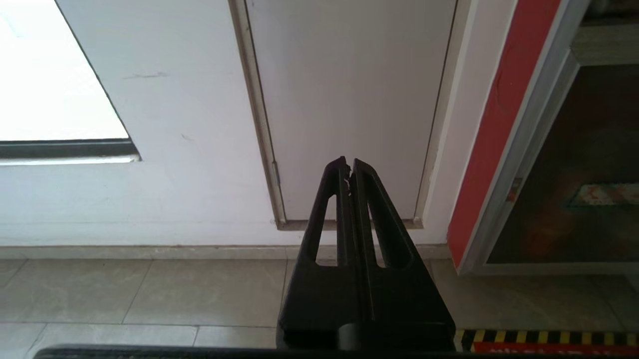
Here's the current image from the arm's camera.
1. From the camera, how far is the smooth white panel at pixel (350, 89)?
~91.9 centimetres.
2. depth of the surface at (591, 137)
~74.0 centimetres.
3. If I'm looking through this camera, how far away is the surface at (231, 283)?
~132.1 centimetres.
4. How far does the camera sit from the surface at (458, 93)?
~87.7 centimetres.
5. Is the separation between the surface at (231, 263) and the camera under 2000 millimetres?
Yes.
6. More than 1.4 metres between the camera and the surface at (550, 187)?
No.
